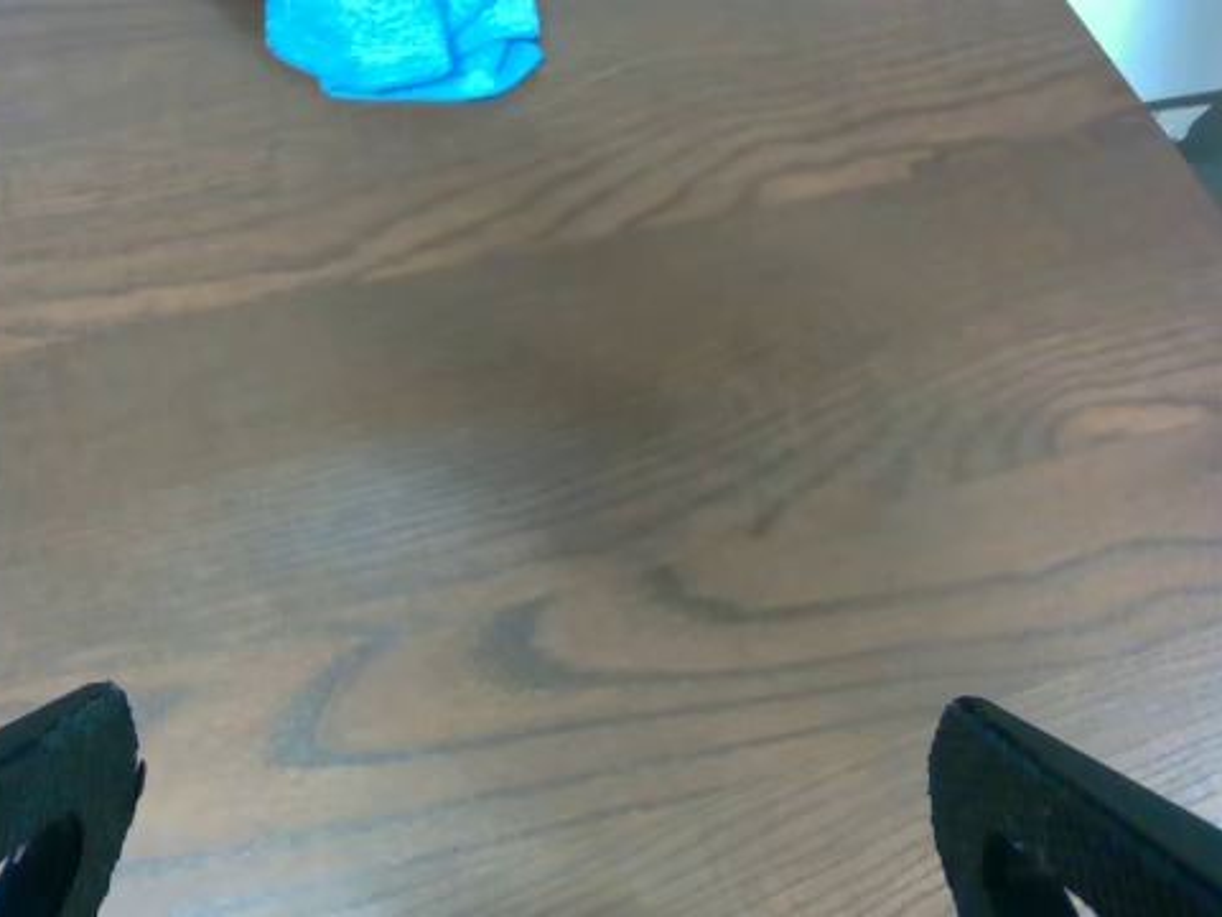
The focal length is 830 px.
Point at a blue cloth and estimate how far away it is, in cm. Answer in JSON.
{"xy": [390, 49], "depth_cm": 44.5}
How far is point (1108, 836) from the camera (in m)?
0.066
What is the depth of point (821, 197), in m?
0.464
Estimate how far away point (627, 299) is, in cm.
42.8
